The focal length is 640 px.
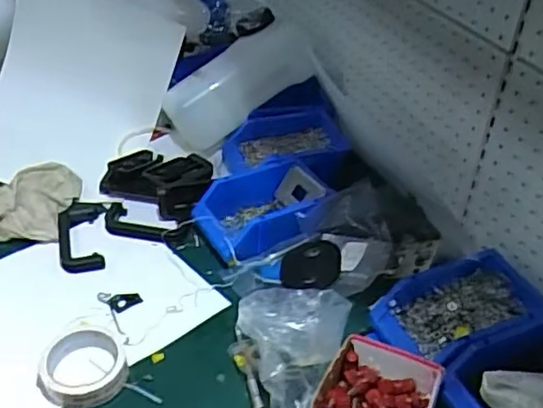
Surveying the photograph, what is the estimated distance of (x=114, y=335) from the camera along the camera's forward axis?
0.761m

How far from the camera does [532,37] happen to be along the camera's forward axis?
2.416 feet

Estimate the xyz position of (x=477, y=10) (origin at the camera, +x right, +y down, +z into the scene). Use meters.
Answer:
(0.259, -0.244, 0.807)

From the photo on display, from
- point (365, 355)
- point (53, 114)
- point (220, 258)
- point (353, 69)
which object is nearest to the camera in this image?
point (365, 355)

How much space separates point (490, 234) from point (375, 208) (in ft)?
0.533

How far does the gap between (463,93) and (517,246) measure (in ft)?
0.703

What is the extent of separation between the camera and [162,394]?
72.3 centimetres

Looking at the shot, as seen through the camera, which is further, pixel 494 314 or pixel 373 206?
pixel 373 206

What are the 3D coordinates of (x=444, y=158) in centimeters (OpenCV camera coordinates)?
(25.0, -6.7, 92.7)

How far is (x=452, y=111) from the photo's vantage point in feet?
2.901

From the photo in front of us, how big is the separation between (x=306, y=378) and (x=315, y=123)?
500 mm

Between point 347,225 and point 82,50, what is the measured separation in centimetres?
55.9

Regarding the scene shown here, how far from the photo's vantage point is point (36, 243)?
2.929 feet

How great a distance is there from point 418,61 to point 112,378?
1.976ft

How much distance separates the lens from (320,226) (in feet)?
3.004

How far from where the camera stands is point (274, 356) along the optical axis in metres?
0.697

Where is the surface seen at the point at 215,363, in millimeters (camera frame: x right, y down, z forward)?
(-67, 191, 758)

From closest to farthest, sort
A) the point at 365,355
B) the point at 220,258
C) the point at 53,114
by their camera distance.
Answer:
the point at 365,355 → the point at 220,258 → the point at 53,114

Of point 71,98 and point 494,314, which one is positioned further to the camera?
point 71,98

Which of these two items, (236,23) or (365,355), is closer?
(365,355)

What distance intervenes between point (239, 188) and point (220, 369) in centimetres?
30.0

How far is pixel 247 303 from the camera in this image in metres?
0.712

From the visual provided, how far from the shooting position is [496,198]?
84.9 centimetres
